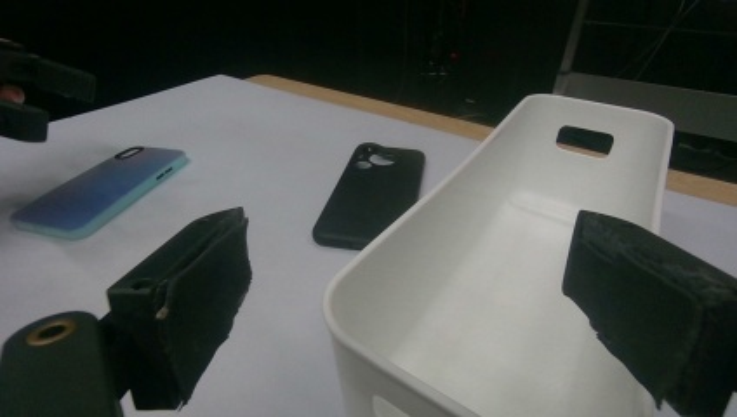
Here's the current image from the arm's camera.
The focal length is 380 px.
the surface at x=32, y=258-the surface at x=673, y=174 closer to camera: the surface at x=32, y=258
estimated 3D distance, the surface at x=673, y=174 to the surface at x=623, y=148: 0.200 m
more remote of the surface at x=689, y=379 and the surface at x=623, y=148: the surface at x=623, y=148
true distance the surface at x=332, y=209 to the surface at x=689, y=379: 0.273 m
estimated depth of the surface at x=331, y=226: 0.302 m
